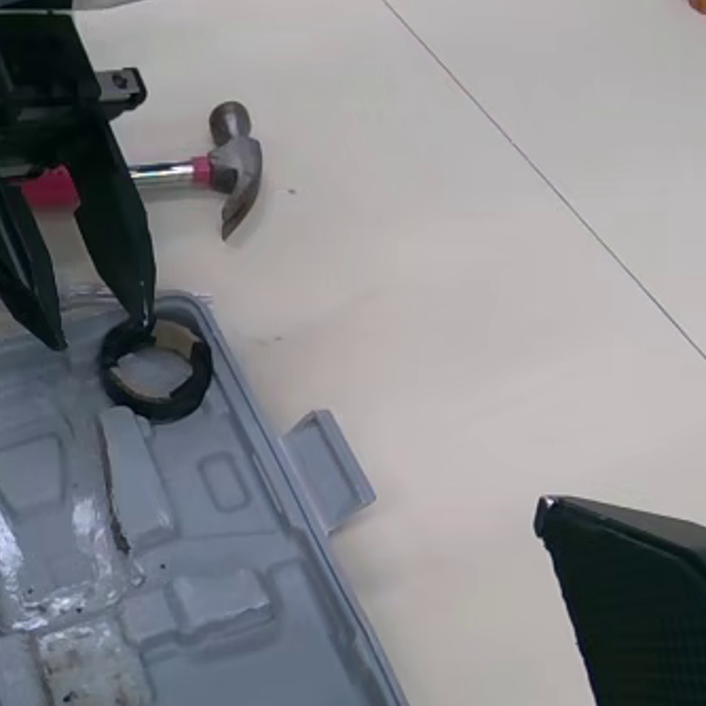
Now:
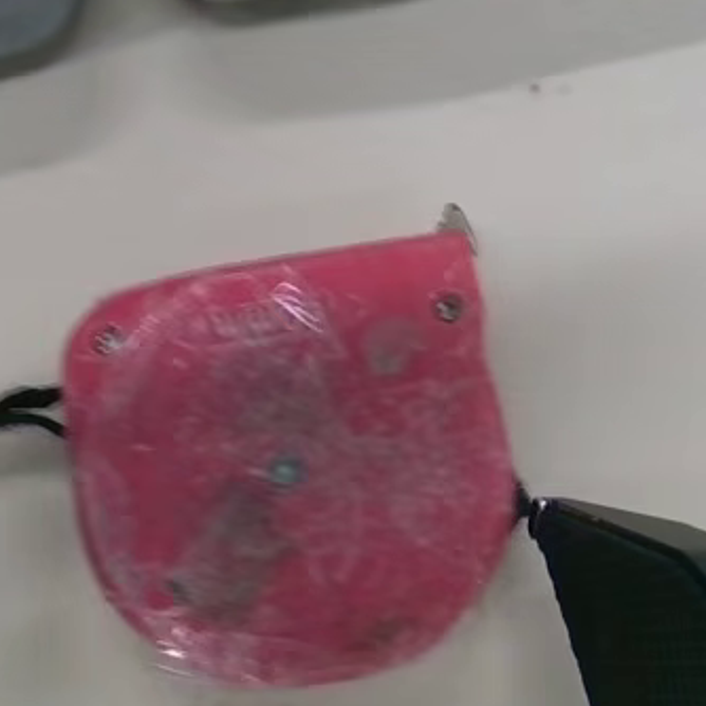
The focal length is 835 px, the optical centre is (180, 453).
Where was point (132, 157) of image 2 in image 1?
out of view
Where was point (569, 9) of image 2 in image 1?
out of view
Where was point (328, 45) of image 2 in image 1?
out of view
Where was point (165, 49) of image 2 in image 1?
out of view
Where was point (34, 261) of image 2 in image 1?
out of view
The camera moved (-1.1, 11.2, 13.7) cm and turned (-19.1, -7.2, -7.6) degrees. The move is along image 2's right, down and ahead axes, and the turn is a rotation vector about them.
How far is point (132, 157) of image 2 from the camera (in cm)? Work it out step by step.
In image 1: out of view, so can't triangulate
Depth by eye: about 13.3 cm
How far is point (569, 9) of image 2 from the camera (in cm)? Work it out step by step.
In image 1: out of view, so can't triangulate
Depth by eye: about 13.1 cm
